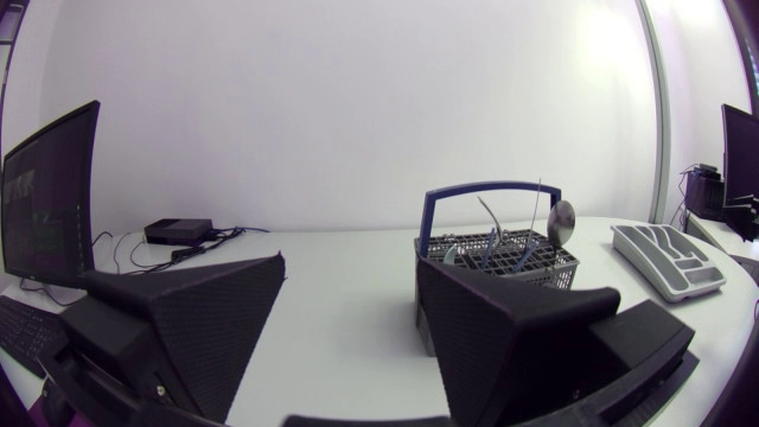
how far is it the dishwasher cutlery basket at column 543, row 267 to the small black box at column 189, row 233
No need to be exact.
~86cm
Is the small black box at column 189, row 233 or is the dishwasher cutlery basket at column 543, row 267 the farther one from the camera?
the small black box
